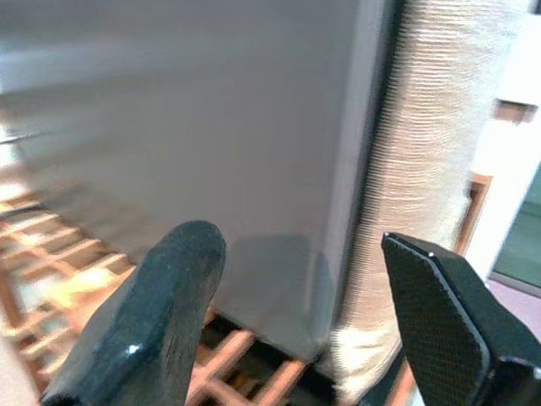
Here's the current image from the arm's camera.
How far does the surface at [257, 324] lie from the point of view of this shot? 28.5 cm
Estimate how far from the lens the cloth @ [429, 167] is. 17.7 cm
Say which is more distant from the camera: the surface at [349, 117] or the surface at [116, 306]. the surface at [349, 117]
Need depth of the surface at [408, 75] from the camera. 15.2 cm
Estimate the true distance between the surface at [408, 75] and the cloth @ [429, 167]. 4.8 cm
Compared with the surface at [471, 107], is the surface at [17, 247] farther from the camera? Yes or no? yes
What's the depth of the surface at [302, 163] in this frame? 19.6 cm
How far apart are the surface at [257, 324] and the surface at [302, 163] in real space, point to point? 14.8 cm
